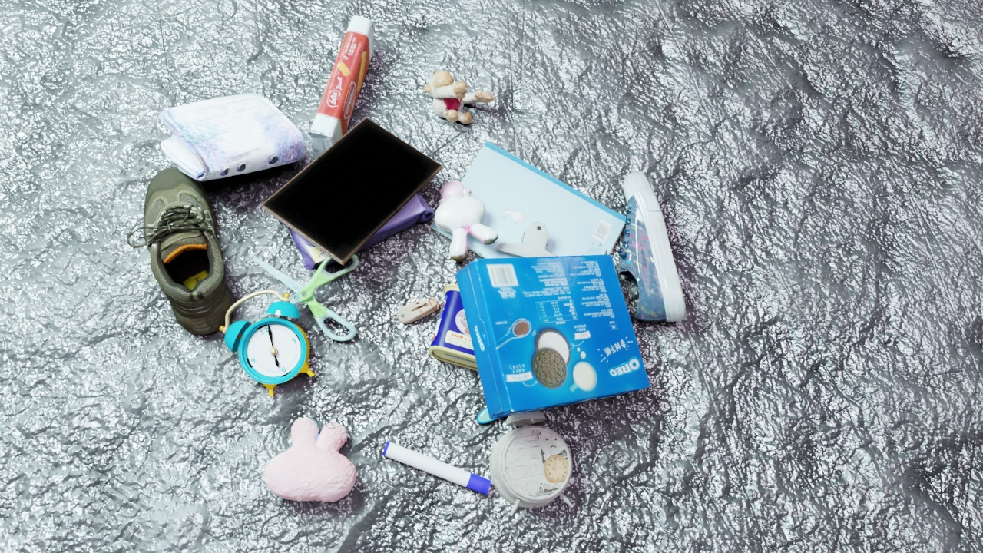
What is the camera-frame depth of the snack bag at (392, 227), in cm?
99.1
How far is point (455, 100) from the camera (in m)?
1.06
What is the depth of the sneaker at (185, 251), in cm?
88.9
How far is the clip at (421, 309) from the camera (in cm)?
97.3
